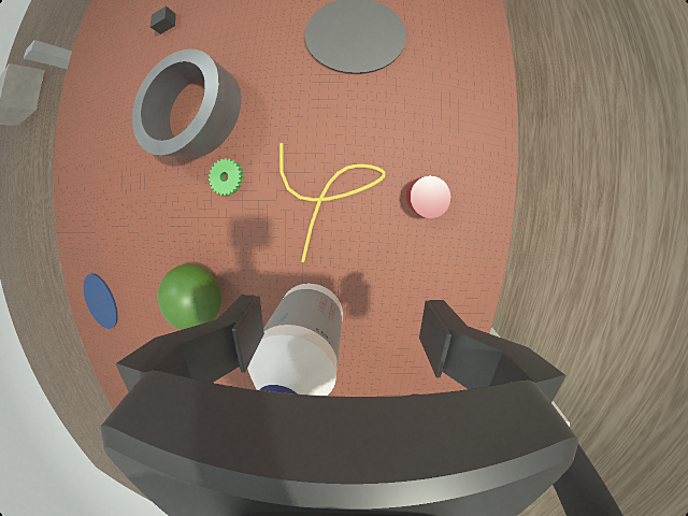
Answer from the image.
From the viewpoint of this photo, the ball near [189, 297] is 20.3 centimeters away.
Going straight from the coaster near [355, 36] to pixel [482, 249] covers 24.2 centimeters.
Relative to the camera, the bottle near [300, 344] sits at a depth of 16.0 centimeters.
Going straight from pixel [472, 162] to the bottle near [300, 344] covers 21.5 centimeters.
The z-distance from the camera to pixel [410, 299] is 25.6 centimeters.
